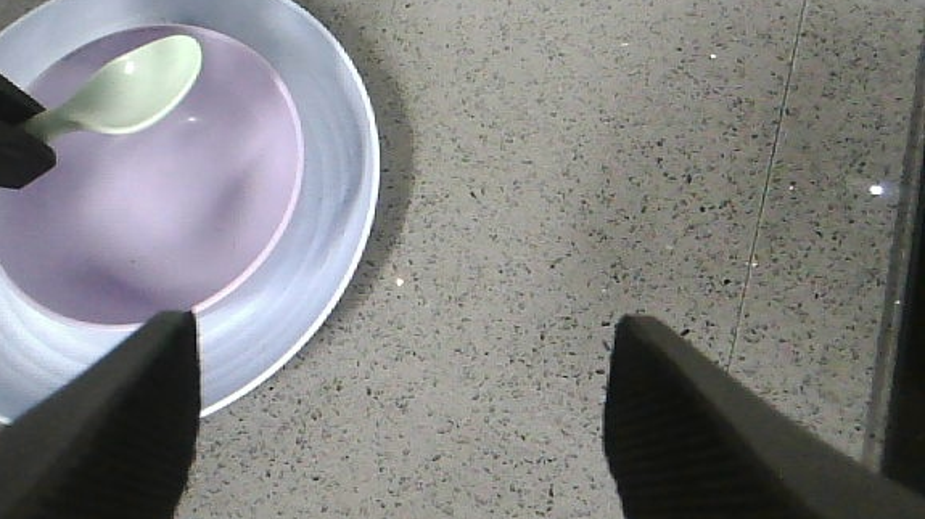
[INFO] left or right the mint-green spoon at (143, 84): Left
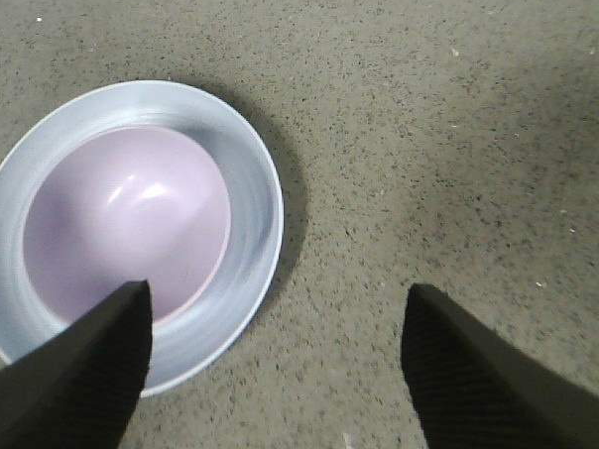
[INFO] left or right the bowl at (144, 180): Left
